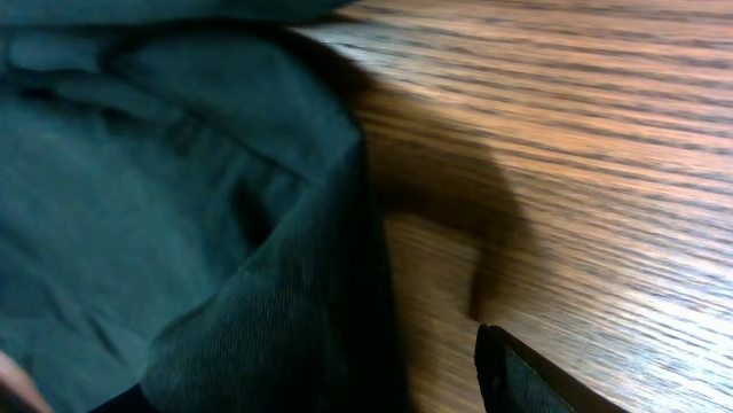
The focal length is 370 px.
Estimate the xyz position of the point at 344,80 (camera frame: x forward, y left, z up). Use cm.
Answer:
(9.6, 0.5, 3.2)

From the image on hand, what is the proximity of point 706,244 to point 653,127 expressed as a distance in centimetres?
2.7

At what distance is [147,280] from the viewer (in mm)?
172

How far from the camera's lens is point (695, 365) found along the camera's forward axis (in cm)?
8.5

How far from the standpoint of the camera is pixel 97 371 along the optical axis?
24.3 centimetres

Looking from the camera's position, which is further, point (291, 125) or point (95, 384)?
point (95, 384)

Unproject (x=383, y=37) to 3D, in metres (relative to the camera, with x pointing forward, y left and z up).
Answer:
(0.088, -0.005, 0.040)

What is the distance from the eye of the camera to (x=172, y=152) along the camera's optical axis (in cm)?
13.0

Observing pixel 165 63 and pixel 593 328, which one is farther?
pixel 165 63

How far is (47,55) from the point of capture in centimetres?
14.0

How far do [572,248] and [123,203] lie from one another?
0.165 m

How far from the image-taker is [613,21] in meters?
0.069

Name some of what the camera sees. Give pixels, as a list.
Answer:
- hem (344, 286)

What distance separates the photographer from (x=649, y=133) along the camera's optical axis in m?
0.073

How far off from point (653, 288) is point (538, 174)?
0.036 m

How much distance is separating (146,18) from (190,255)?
84mm

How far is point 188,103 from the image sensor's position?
119 mm
